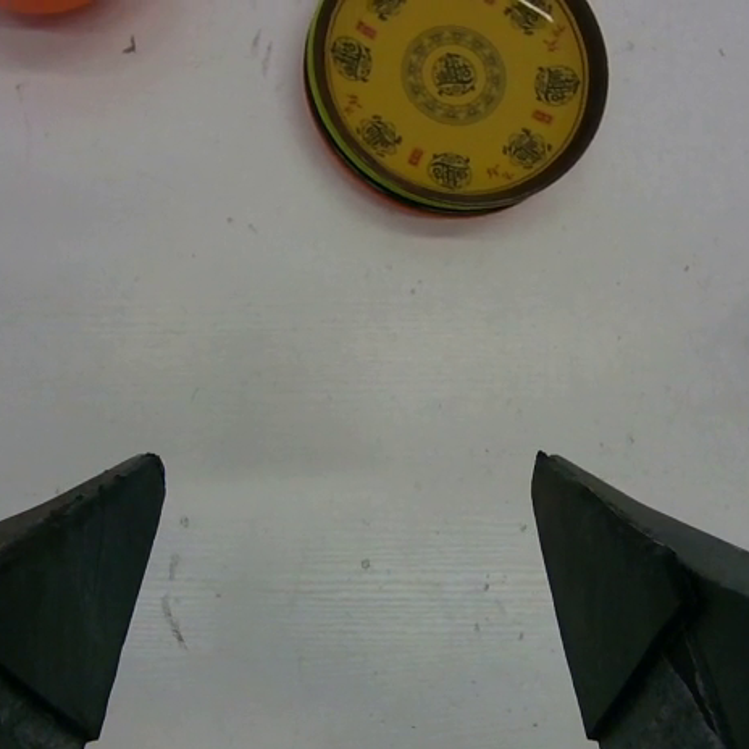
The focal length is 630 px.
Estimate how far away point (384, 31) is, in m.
0.32
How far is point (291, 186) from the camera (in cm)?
33.1
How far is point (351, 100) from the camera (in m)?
0.32
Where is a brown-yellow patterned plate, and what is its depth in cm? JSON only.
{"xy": [460, 104], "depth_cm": 32.5}
